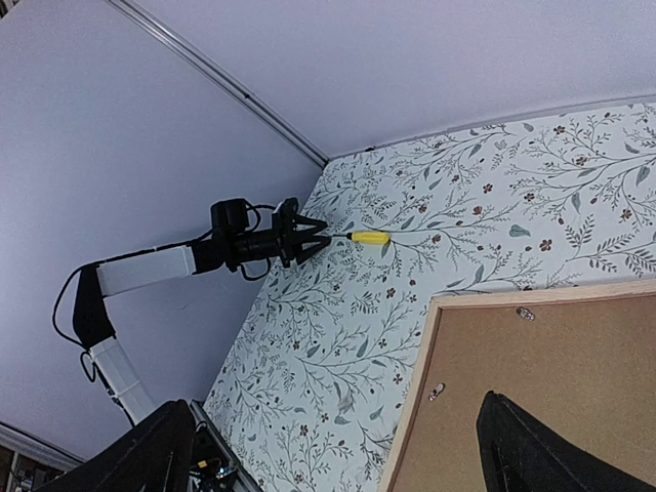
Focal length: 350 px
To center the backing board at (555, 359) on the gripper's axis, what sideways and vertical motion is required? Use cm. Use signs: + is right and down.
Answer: (22, 13)
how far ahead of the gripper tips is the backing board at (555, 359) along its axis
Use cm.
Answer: 14
